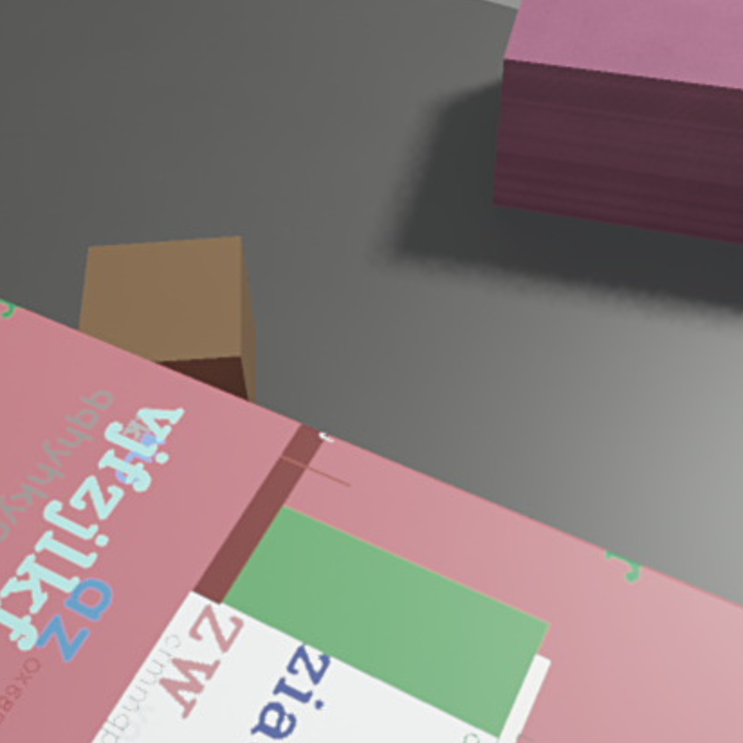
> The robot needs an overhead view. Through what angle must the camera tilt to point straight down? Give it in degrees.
38°
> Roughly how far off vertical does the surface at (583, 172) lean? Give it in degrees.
0°
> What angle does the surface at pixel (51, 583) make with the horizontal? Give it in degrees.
0°
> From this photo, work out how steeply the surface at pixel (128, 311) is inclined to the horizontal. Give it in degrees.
0°
